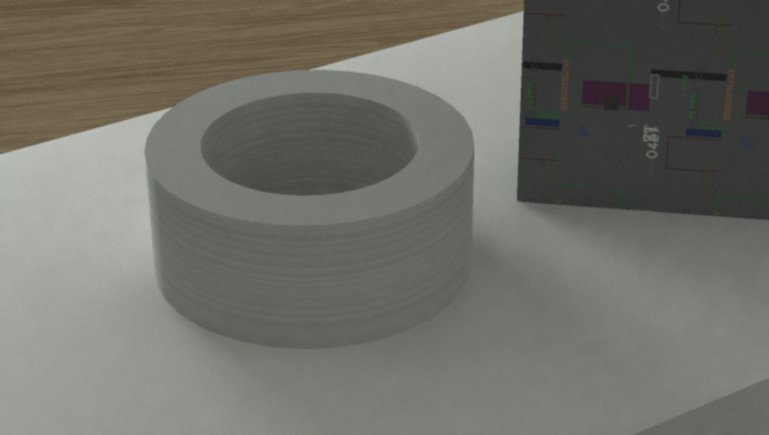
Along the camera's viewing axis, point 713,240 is 66.3 cm out.
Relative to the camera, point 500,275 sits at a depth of 64.3 cm.
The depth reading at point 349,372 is 59.3 cm.
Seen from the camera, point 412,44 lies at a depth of 81.0 cm.
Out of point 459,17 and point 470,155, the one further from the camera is point 459,17.
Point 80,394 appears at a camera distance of 58.3 cm.
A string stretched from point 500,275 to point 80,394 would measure 15.6 cm.
